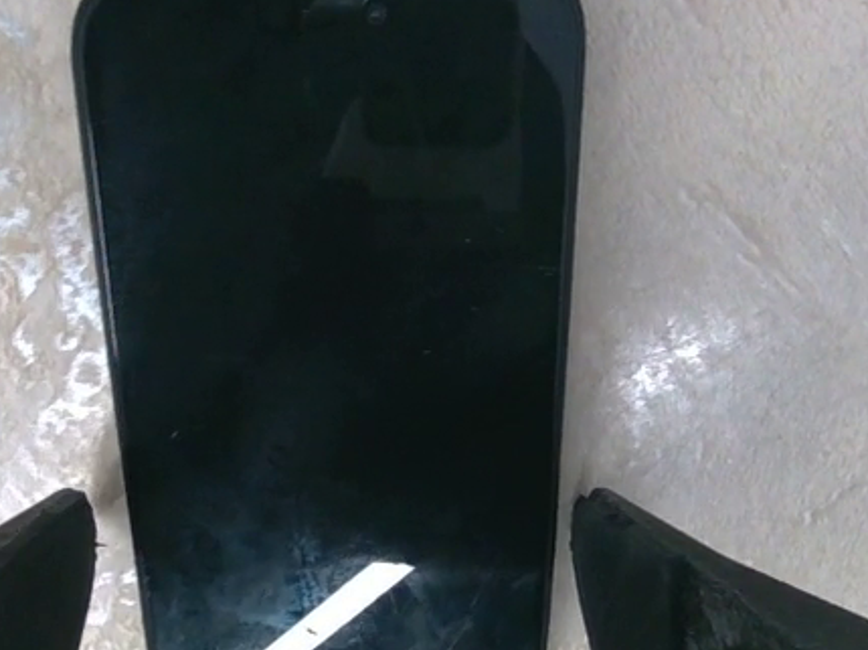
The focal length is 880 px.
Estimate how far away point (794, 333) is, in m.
0.14
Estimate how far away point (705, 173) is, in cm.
13.6
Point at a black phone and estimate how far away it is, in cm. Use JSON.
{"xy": [328, 98], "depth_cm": 12.7}
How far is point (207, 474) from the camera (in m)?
0.15
